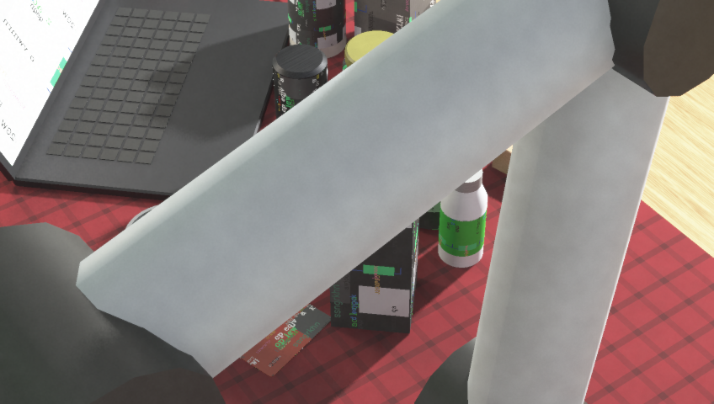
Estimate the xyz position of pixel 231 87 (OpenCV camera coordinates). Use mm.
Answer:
(-136, -125, 1363)

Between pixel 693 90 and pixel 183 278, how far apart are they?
2.21 meters

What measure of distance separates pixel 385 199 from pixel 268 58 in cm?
83.8

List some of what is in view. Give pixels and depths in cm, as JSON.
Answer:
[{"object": "laptop", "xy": [131, 90], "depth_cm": 136.1}]

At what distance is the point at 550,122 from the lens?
27.51 inches

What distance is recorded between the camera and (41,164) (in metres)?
1.27

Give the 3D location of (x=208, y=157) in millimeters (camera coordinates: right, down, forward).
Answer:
(-152, -45, 1280)

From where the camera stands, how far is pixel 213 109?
1.34m

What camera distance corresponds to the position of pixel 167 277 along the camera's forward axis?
1.822 ft

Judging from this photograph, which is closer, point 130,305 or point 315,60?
point 130,305

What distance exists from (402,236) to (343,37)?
0.44m

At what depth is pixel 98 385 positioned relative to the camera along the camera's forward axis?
20.16 inches

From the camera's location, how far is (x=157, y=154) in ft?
4.21

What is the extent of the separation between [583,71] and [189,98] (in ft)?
2.58

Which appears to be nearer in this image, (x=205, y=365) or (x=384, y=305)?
(x=205, y=365)

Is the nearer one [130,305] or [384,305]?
[130,305]

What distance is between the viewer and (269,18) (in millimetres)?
1456

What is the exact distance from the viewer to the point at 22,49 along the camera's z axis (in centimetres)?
131.5
